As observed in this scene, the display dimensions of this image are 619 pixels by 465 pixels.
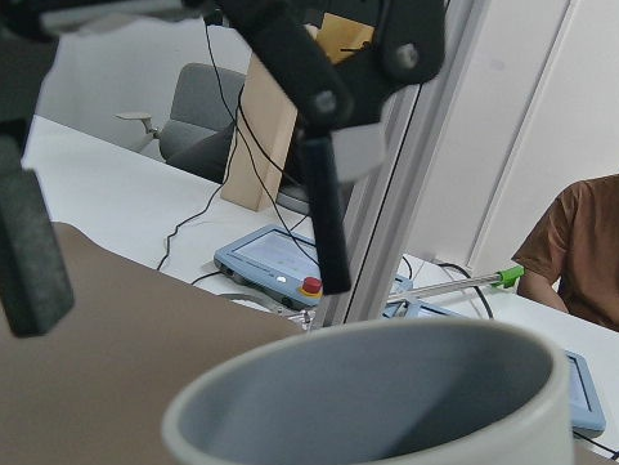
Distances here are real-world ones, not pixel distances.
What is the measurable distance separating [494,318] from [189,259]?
558 mm

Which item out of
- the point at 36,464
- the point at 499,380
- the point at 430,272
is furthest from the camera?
the point at 430,272

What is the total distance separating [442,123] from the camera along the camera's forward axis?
518 millimetres

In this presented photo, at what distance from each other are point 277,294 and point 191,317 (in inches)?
11.94

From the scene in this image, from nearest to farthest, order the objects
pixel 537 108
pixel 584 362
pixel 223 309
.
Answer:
pixel 223 309 → pixel 584 362 → pixel 537 108

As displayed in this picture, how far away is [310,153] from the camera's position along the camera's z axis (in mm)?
150

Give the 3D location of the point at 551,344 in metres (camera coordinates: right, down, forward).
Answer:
(0.054, 0.025, 0.130)

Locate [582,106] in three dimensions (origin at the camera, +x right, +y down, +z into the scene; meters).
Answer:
(1.033, -0.479, 2.211)

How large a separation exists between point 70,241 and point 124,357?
225 millimetres

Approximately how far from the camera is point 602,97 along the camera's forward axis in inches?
85.82

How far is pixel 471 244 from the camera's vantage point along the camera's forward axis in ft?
8.11

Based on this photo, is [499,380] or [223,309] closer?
[499,380]

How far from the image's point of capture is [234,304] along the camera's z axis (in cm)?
65.1

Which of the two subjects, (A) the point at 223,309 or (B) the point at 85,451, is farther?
(A) the point at 223,309

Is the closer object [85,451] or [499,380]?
[499,380]

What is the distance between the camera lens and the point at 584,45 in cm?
216.2

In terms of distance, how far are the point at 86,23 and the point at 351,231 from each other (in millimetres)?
435

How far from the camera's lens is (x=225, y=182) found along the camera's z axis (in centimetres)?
130.9

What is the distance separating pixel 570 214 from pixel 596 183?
10.4 cm

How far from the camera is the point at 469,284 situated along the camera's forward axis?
3.692 ft

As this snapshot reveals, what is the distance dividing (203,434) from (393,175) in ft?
1.42

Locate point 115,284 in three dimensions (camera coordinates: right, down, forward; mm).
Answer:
(-200, 54, 629)

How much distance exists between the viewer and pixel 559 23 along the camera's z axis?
217.3 centimetres
